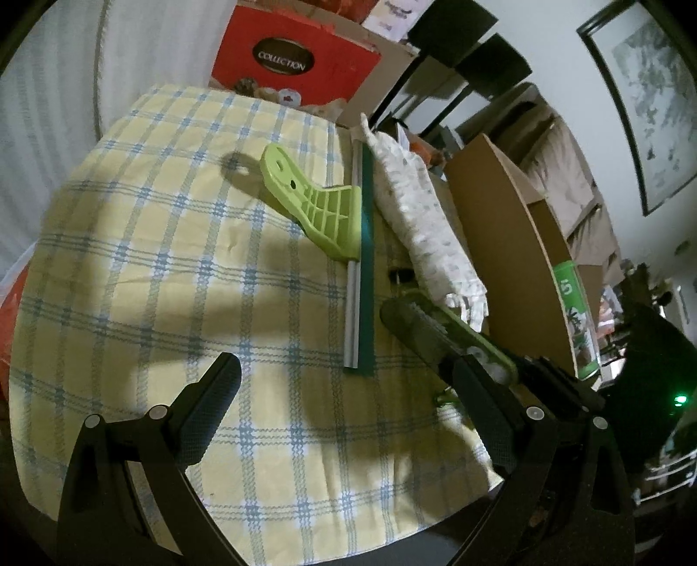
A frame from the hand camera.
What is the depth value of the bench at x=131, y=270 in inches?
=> 4.8 inches
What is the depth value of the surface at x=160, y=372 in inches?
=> 4.4 inches
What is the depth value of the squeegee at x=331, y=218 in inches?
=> 8.0 inches
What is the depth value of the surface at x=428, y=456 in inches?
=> 6.5 inches
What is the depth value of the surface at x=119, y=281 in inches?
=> 4.5 inches
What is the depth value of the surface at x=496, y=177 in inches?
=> 10.8 inches
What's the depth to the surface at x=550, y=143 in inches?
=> 26.2 inches
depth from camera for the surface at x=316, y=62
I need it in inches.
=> 14.6 inches
